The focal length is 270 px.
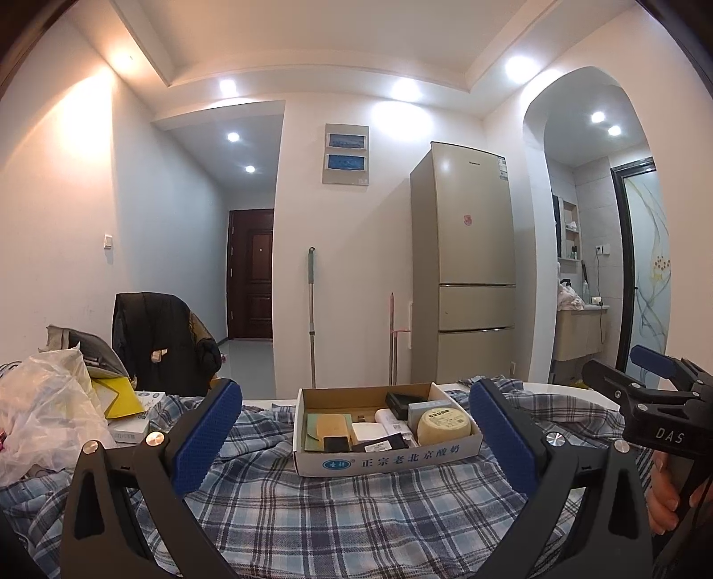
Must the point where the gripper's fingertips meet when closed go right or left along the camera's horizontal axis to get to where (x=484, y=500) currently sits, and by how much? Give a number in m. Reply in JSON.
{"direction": "right", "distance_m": 0.137}

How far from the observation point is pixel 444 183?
134.8 centimetres

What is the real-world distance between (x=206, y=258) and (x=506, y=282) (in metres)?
3.542

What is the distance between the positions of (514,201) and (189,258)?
3.362m

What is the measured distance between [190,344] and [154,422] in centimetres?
112.8

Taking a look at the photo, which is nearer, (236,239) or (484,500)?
(484,500)

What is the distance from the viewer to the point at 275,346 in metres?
1.762

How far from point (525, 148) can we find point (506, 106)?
0.455m

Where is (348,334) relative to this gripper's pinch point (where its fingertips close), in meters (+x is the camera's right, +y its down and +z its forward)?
(-0.050, 0.188, 1.684)

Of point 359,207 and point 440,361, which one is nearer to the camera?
point 440,361

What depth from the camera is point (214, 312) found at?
365.7 cm

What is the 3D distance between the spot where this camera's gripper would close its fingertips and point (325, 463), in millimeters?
204

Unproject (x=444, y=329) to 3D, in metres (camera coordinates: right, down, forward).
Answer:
(0.466, 0.154, 1.399)

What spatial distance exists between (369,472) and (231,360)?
10.702 feet

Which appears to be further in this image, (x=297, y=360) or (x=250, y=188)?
(x=250, y=188)

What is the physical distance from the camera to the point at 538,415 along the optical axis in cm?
35.5

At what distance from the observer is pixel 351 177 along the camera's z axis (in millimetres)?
1772

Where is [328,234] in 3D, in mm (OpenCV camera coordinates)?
(-183, -439, 1777)

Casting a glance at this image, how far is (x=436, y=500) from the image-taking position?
224 millimetres

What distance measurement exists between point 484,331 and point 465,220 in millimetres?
630

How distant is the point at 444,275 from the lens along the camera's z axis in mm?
1379

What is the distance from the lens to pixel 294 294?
5.789 ft

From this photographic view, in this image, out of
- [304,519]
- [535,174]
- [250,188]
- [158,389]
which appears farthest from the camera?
[250,188]

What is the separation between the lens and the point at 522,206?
1.619 metres

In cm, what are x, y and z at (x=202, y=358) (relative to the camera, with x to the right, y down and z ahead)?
(-82.5, 31.3, 128.9)

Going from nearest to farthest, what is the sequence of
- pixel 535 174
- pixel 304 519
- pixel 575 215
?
pixel 304 519, pixel 535 174, pixel 575 215

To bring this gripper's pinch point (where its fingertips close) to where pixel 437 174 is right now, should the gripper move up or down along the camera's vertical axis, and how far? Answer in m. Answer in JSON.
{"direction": "up", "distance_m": 0.725}
